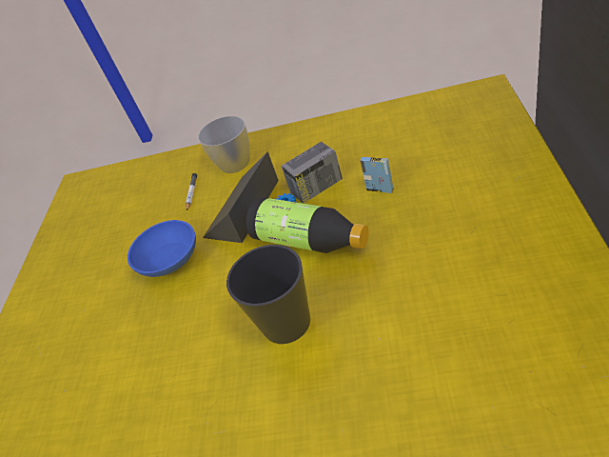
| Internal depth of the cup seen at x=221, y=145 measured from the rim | 0.067 m |
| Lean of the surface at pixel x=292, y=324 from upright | 8 deg |
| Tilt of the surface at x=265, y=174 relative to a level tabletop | 90 deg |
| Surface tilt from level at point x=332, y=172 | 90 deg |
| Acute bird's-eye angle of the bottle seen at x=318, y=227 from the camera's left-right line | 26 deg |
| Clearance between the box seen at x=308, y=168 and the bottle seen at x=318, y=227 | 0.037 m |
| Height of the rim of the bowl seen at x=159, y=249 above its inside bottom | 0.025 m |
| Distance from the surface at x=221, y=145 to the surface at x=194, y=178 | 0.093 m |
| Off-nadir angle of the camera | 47 deg |
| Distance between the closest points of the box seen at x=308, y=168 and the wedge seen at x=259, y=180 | 0.032 m |
